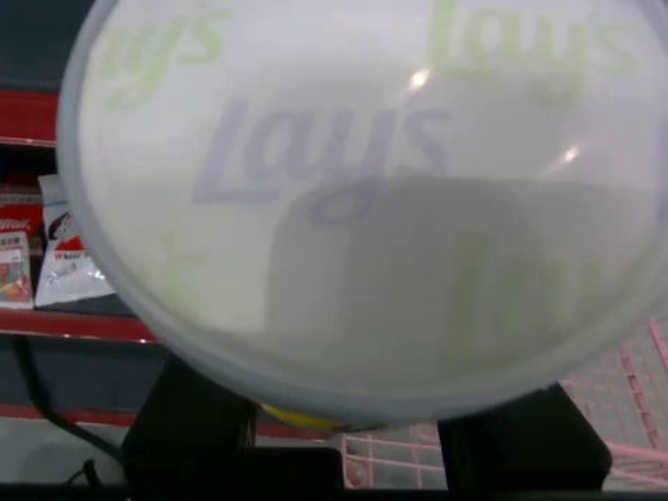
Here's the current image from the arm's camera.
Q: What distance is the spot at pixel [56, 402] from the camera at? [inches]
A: Approximately 37.8 inches
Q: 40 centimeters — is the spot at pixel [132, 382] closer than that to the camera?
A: No
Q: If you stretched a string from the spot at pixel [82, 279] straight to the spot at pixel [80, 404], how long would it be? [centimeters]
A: Approximately 44.3 centimeters
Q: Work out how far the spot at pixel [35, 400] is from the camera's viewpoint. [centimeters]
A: Approximately 95.7 centimeters
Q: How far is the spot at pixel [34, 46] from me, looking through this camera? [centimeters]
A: Approximately 35.8 centimeters
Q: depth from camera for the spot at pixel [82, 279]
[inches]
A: Approximately 26.6 inches
